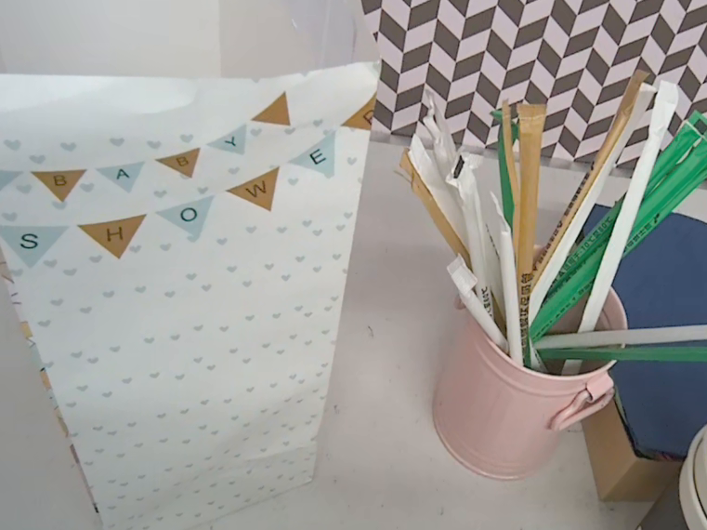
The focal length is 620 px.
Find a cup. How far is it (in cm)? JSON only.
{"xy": [504, 410], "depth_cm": 35.8}
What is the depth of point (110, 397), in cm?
24.4
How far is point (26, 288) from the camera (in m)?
0.19
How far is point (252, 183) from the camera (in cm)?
20.4
